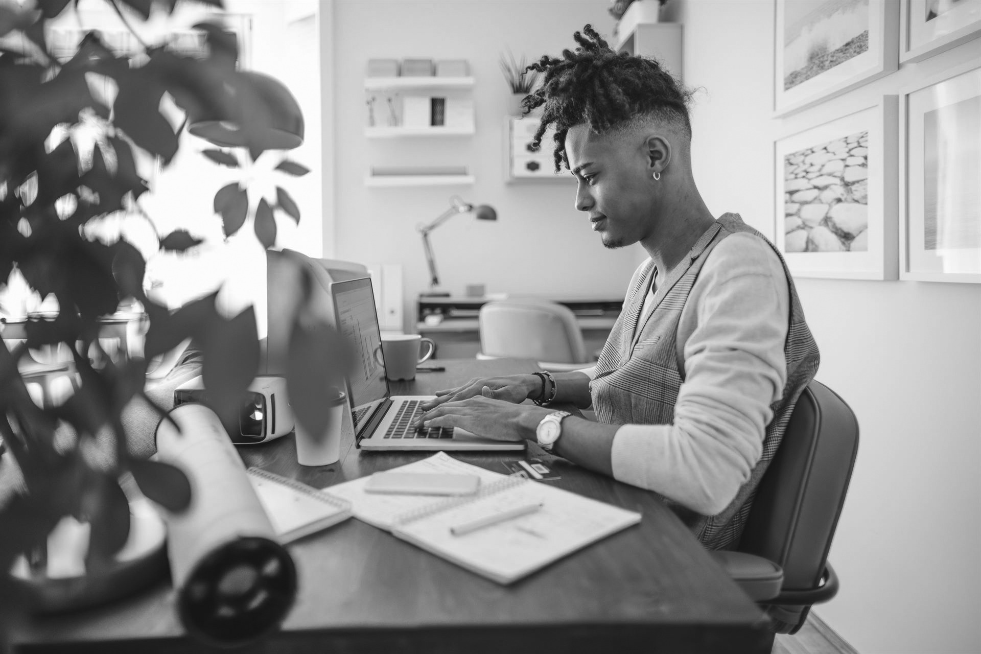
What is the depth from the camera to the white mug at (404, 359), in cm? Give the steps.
Edge pixels: (381, 348), (435, 348)
Real size across the line of sight: about 13.5 cm
Size in the image = 435 - 381 = 54 px
Focal length: about 680 px
Distance from the camera = focal length * real size / size in the image = 680 * 13.5 / 54 = 170.0 cm
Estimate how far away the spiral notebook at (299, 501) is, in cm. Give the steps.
Edge pixels: (252, 467), (288, 543)
Real size across the line of sight: about 9.5 cm
Size in the image = sqrt((288 - 252)^2 + (543 - 467)^2) = 84 px
Distance from the camera = focal length * real size / size in the image = 680 * 9.5 / 84 = 76.9 cm
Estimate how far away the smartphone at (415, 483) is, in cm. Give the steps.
Edge pixels: (367, 482), (479, 485)
Real size across the line of sight: about 14.0 cm
Size in the image = sqrt((479 - 367)^2 + (485 - 482)^2) = 112 px
Distance from the camera = focal length * real size / size in the image = 680 * 14.0 / 112 = 85.0 cm
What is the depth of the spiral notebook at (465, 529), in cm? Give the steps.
Edge pixels: (326, 489), (641, 517)
Real size across the line of sight: about 33.8 cm
Size in the image = sqrt((641 - 326)^2 + (517 - 489)^2) = 316 px
Distance from the camera = focal length * real size / size in the image = 680 * 33.8 / 316 = 72.7 cm
